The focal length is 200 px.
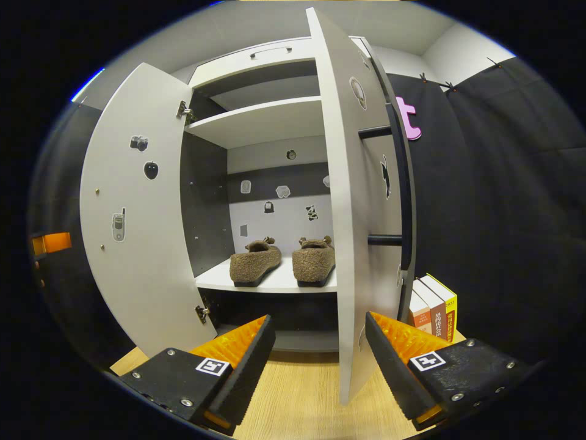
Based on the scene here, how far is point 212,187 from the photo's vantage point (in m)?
0.60

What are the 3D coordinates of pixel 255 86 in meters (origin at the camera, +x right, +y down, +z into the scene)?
(-0.140, -0.496, 0.492)

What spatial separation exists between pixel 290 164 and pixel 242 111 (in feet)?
0.99

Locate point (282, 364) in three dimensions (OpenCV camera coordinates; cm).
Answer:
(-4.9, 50.8, 45.0)

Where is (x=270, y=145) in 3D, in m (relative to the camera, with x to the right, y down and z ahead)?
(-0.089, -0.316, 0.679)

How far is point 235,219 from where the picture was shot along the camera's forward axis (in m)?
0.72

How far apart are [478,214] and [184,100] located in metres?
1.32

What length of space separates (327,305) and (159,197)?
0.61 metres

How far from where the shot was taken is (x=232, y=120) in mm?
453

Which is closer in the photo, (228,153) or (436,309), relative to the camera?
(436,309)

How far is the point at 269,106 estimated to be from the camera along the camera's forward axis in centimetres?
40.2

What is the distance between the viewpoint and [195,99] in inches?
17.20

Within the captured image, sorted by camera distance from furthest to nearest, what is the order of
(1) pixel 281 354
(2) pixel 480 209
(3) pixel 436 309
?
1. (2) pixel 480 209
2. (1) pixel 281 354
3. (3) pixel 436 309

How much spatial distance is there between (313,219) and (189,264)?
1.428 feet

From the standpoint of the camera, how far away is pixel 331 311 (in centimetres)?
55.4

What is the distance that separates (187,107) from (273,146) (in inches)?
14.27

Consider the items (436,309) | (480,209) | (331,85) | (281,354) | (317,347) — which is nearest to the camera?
(331,85)

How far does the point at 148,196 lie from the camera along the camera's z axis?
12.67 inches

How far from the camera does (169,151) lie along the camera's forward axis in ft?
1.23

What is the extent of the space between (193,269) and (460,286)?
46.84 inches

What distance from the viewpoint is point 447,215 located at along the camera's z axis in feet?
2.33

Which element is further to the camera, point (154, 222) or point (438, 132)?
point (438, 132)

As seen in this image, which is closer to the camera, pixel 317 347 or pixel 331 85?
pixel 331 85
